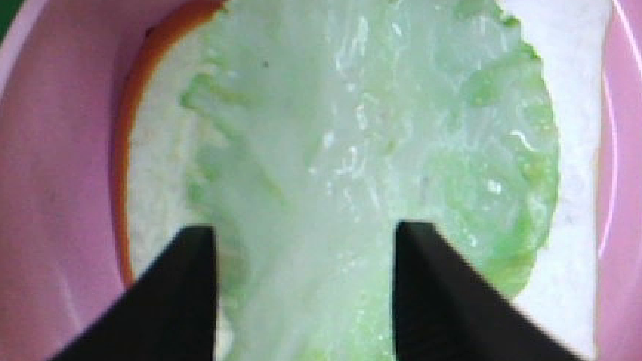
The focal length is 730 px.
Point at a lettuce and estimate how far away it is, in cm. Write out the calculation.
Pixel: (369, 93)
Opposite edges: (189, 201), (556, 148)
Apparent size = √((556 − 189)² + (201 − 148)²) = 371 px
Physical size ≈ 9.3 cm
Depth = focal length × physical size ÷ apparent size = 730 × 9.3 ÷ 371 = 18.3 cm
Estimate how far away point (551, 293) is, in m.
0.201
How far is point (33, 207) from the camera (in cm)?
15.9
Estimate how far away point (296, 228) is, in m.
0.162
